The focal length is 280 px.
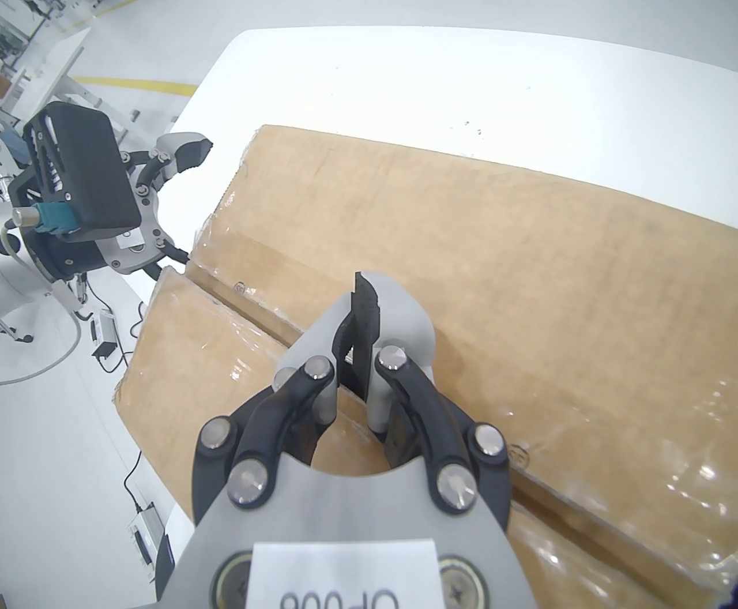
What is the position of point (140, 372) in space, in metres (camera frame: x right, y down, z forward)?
(-0.138, 0.049, 0.171)

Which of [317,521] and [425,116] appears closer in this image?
[317,521]

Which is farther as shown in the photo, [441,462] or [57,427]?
[57,427]

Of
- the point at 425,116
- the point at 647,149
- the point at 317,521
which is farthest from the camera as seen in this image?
the point at 425,116

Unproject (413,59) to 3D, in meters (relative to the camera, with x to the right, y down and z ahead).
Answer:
(0.077, -0.336, 0.376)

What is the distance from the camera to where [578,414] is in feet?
0.297

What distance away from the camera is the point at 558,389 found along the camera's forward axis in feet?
0.311

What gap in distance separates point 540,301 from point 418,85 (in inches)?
15.19

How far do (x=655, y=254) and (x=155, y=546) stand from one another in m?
1.622

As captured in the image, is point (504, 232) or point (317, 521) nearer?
point (317, 521)

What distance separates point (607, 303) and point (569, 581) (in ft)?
0.298

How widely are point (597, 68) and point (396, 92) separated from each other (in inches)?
9.32

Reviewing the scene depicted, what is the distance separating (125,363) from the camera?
4.463ft

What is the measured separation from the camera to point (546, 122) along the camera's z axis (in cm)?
28.3

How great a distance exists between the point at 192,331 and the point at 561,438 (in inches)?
7.14

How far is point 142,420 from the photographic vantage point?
0.161 m

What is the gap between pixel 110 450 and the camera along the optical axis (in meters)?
1.259

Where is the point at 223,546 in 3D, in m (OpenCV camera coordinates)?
(-0.025, 0.046, 0.048)

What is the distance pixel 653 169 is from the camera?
9.16 inches

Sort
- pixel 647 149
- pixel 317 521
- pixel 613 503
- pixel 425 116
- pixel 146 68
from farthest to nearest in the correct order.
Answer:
pixel 146 68, pixel 425 116, pixel 647 149, pixel 613 503, pixel 317 521

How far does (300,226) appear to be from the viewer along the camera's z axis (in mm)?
154

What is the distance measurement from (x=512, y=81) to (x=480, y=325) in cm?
36.0

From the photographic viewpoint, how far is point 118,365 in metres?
1.379
